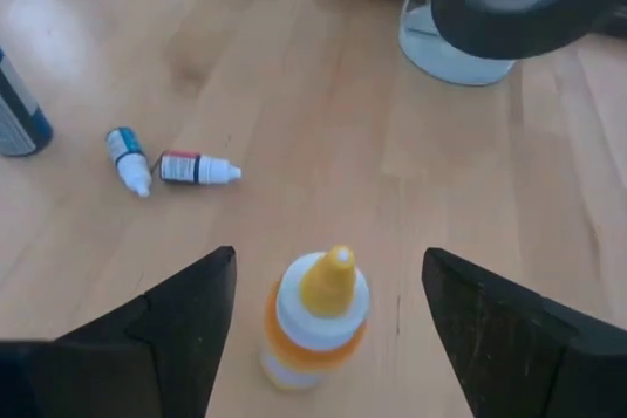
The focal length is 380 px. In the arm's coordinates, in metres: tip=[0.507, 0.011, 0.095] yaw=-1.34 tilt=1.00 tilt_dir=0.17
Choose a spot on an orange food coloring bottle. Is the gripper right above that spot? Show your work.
Orange food coloring bottle: pixel (318, 316)
Going straight down, the gripper lands at: (331, 279)
Offset right in the image: about -0.003 m
Offset up in the image: about -0.007 m
Image right, in the arm's axes = (cos(yaw), sin(yaw)) = (cos(-1.34), sin(-1.34)) = (0.229, -0.973)
Image up, in the arm's axes = (-sin(yaw), cos(yaw)) = (0.973, 0.229)
Move = offset right * image right + offset up * image up = -0.003 * (0.229, -0.973) + (-0.007) * (0.973, 0.229) = (-0.007, 0.001) m
Target = tip + move = (0.507, 0.011) + (-0.007, 0.001) = (0.500, 0.012) m
Length of the move = sqrt((-0.007)^2 + 0.001^2) = 0.007 m
Lined up (within 0.02 m)? 0.007 < 0.02, so yes
